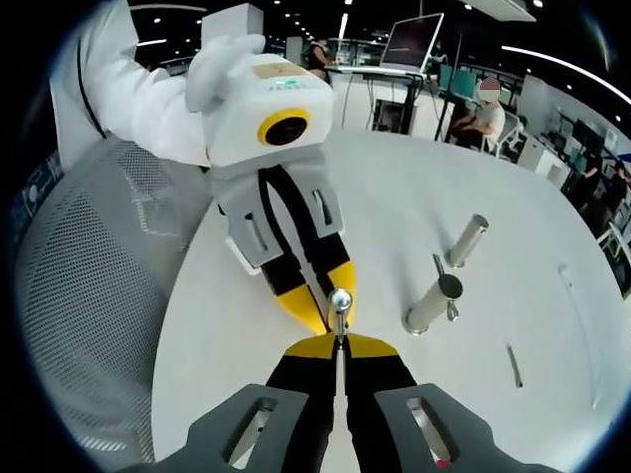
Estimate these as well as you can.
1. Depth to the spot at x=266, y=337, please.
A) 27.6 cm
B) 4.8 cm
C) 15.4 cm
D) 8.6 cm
C
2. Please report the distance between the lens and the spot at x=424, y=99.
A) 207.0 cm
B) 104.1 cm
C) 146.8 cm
C
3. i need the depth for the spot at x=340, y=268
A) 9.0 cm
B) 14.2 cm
B
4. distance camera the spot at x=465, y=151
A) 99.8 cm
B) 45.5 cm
B
